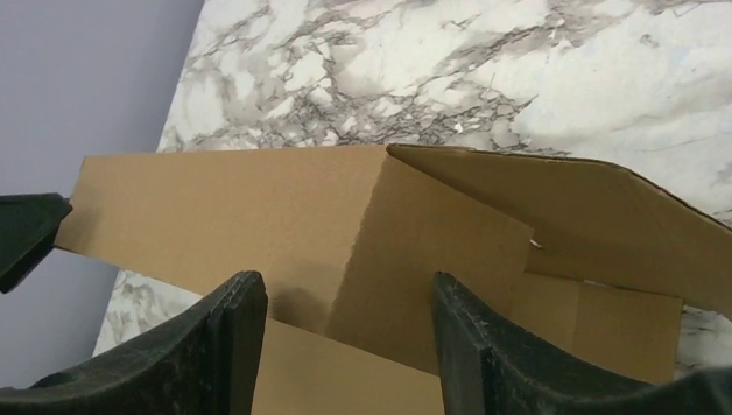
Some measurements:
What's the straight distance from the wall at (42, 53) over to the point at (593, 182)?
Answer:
69.0 cm
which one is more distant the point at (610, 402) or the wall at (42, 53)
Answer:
the wall at (42, 53)
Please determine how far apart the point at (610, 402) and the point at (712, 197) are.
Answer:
26.4 cm
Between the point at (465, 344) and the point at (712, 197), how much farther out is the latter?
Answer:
15.8 cm
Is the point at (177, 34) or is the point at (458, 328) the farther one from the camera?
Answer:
the point at (177, 34)
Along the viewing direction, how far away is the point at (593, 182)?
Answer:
11.7 cm
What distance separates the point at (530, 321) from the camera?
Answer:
29.4 cm
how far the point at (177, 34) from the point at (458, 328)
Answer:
74.2 cm
